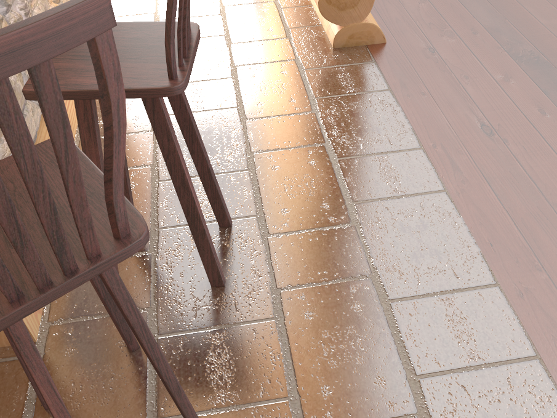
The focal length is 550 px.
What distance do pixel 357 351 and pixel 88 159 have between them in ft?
3.52

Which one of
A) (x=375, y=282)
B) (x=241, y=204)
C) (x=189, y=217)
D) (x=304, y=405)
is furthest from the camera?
(x=241, y=204)

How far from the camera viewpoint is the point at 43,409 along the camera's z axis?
1.70 meters

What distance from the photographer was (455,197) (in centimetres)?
231

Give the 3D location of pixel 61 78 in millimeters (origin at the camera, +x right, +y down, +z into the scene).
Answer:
(-576, -346, 1459)

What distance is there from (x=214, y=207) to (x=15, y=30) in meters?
1.53

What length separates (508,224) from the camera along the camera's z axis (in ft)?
7.17

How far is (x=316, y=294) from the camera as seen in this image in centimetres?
197

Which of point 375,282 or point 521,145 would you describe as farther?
point 521,145

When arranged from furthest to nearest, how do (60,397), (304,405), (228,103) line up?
(228,103), (304,405), (60,397)

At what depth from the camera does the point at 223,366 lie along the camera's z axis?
70.0 inches

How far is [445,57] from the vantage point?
315cm

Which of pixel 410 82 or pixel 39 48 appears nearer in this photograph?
pixel 39 48

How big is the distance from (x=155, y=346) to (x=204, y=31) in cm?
262

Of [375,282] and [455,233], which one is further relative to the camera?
[455,233]

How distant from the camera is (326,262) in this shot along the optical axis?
2.08 metres

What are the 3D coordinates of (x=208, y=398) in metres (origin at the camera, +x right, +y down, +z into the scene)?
(-0.22, 0.59, 1.70)

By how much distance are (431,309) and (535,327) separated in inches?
13.5

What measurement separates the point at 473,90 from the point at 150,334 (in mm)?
2287

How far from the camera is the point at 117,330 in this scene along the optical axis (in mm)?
1895

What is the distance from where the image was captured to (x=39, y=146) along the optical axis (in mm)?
1247

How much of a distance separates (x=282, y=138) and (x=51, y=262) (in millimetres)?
1772

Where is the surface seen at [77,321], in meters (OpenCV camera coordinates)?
(-0.71, 0.40, 1.93)
